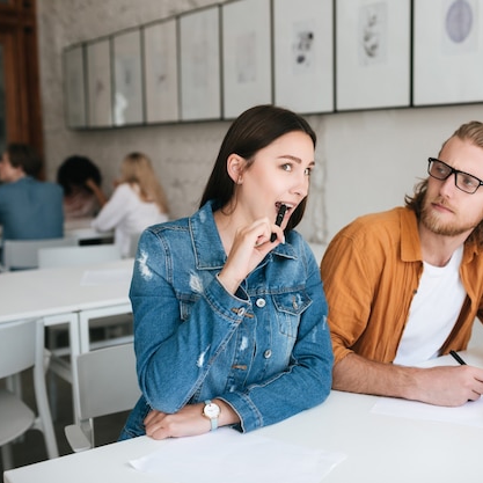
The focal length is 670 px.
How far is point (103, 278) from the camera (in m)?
2.822
